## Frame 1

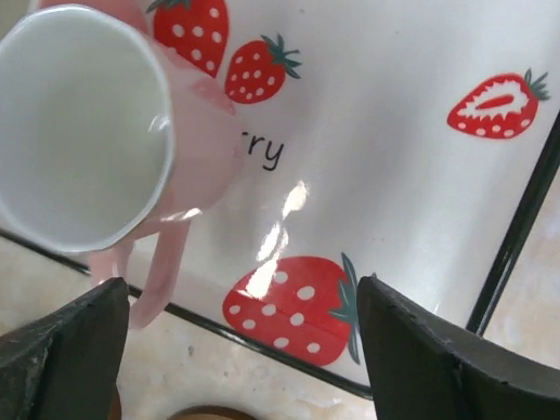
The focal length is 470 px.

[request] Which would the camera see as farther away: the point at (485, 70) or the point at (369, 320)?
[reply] point at (485, 70)
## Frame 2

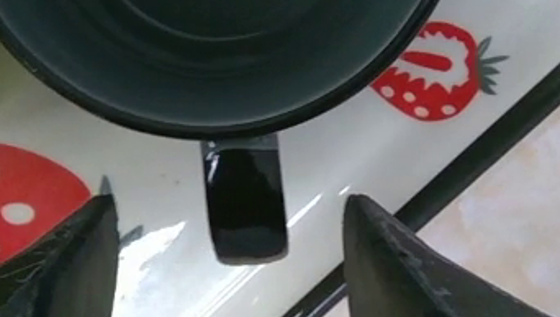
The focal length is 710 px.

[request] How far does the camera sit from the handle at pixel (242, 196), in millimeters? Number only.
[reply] 141
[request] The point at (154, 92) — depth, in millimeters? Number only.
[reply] 131
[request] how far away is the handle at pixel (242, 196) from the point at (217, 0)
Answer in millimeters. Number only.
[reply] 65
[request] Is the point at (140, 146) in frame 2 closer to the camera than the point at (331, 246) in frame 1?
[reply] yes
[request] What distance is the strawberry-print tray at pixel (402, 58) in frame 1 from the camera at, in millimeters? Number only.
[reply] 238
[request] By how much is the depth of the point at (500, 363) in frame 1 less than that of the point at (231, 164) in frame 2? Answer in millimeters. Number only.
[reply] 55
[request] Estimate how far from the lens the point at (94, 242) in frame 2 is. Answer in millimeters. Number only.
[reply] 117
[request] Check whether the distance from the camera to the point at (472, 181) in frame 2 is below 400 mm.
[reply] yes
